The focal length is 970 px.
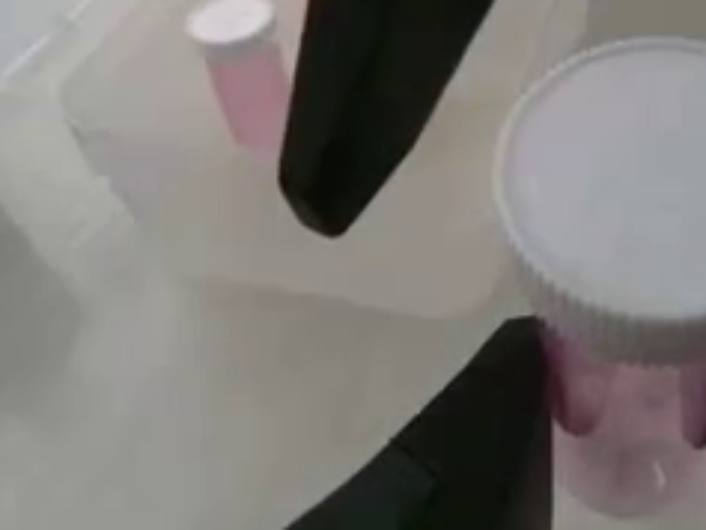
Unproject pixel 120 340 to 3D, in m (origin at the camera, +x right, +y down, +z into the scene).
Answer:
(-0.067, 0.022, 0.308)

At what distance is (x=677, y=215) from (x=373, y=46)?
3.6 cm

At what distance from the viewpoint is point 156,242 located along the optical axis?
322 mm

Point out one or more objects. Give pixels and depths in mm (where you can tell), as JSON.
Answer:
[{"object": "clear bin", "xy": [391, 242]}, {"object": "white round cap", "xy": [659, 203], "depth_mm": 71}]

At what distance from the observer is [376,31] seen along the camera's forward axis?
9.2 cm

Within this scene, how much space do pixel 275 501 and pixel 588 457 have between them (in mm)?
169

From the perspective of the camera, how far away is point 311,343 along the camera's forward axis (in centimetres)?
29.4

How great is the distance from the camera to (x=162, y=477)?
0.274 metres

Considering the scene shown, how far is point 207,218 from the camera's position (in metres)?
0.296

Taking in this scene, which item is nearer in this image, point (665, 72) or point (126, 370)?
point (665, 72)

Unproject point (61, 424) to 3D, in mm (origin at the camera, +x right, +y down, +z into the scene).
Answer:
(-78, 43, 292)

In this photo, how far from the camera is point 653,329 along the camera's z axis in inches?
2.70

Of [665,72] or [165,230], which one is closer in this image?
[665,72]

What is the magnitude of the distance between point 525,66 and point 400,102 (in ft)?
0.894

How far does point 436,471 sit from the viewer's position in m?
0.072

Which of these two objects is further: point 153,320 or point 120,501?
point 153,320

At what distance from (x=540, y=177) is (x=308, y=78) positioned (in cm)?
2.8

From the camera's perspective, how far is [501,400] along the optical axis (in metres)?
0.084
